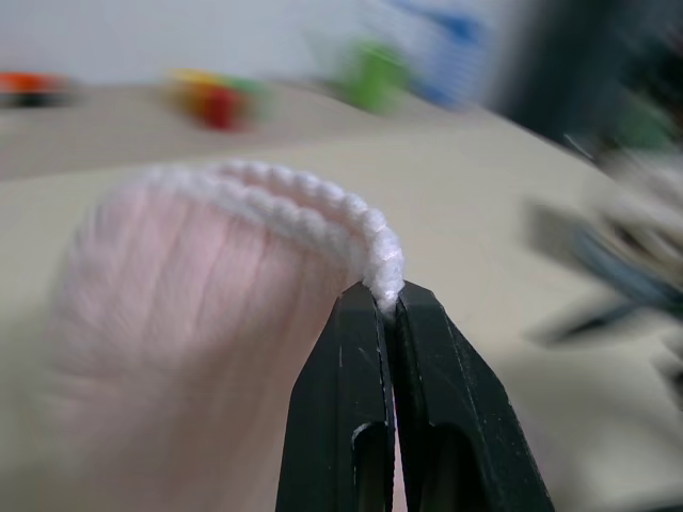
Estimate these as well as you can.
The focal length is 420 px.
(1) So how far is the surface at x=266, y=240 from the surface at x=161, y=249? Roughly is fine.
Solution: 3 cm
(2) which one closer to camera, the surface at x=444, y=104 or the surface at x=161, y=249?
Solution: the surface at x=161, y=249
(3) Checking: how far is the surface at x=159, y=186 from my camera right now? Roughly is fine.
Solution: 12 cm
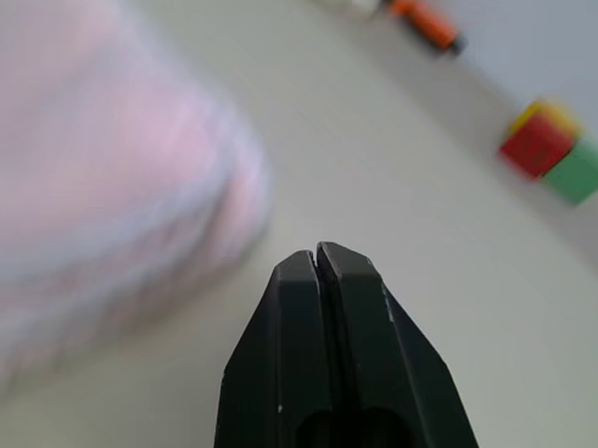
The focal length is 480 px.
(4) which one closer to camera, the surface at x=529, y=154 or the surface at x=299, y=294?
Solution: the surface at x=299, y=294
(5) Checking: how far is the surface at x=319, y=337 from my camera right now? Roughly is fine.
Solution: 7 cm
